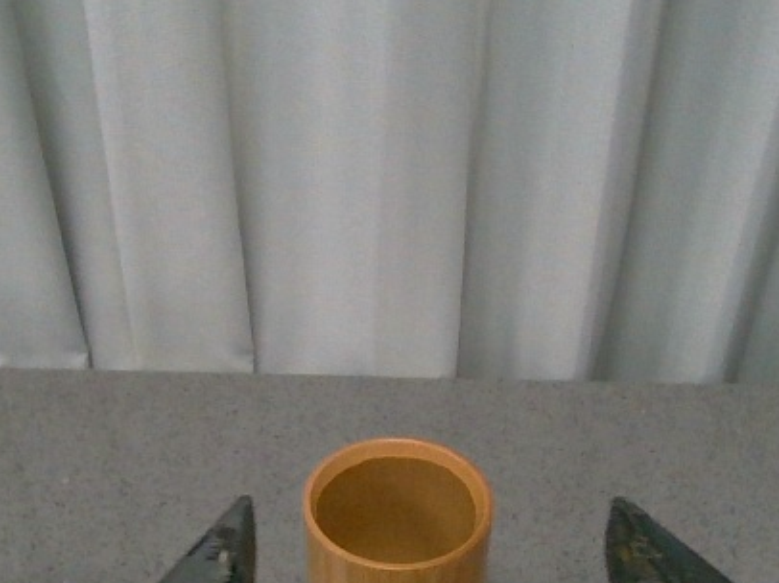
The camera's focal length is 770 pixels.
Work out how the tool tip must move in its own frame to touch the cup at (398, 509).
right by 13 mm, down by 185 mm, forward by 206 mm
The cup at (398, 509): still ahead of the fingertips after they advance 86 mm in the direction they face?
yes
